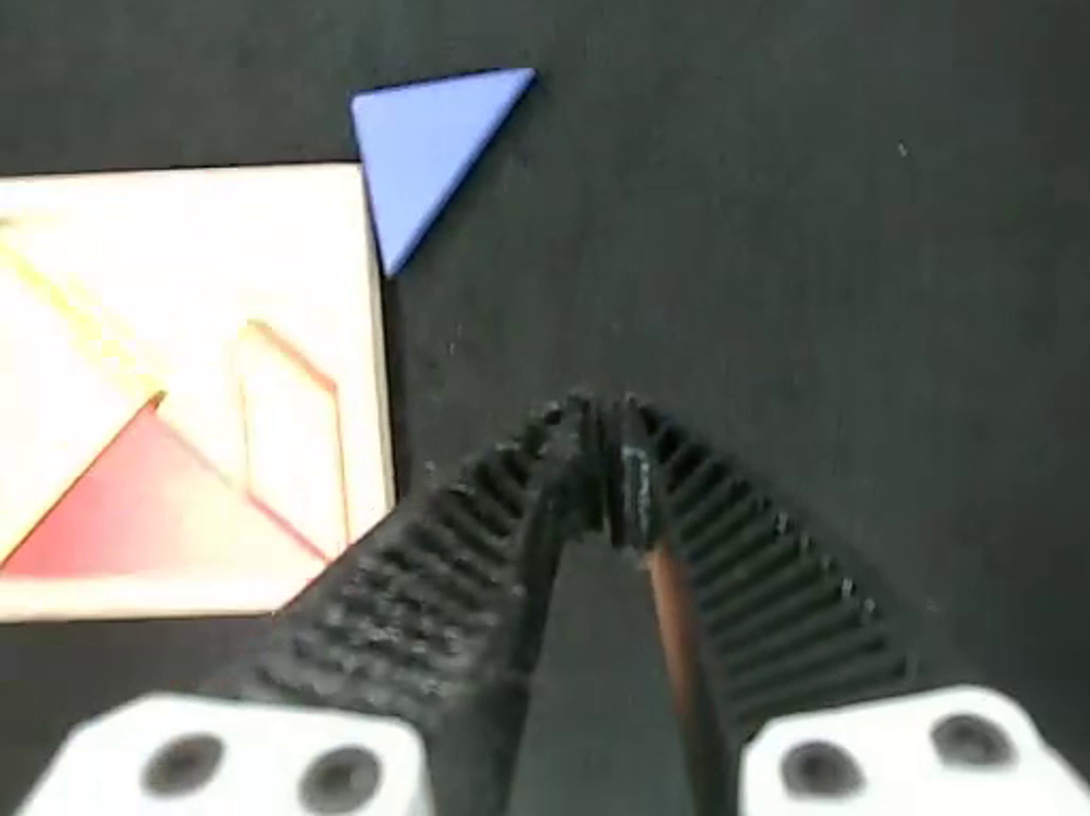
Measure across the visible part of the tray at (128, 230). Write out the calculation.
Physical span ≈ 12.5 cm
Edges: (184, 171), (199, 614)
Apparent span = √((199 - 184)² + (614 - 171)²) = 443 px
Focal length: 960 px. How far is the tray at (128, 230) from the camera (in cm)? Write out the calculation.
Depth = focal length × physical span / apparent span = 960 × 12.5 / 443 = 27.1 cm
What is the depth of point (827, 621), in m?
0.09
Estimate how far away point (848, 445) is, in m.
0.27
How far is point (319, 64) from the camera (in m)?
0.26
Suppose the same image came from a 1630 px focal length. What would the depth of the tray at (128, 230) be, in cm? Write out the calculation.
Depth = focal length × physical span / apparent span = 1630 × 12.5 / 443 = 46.0 cm
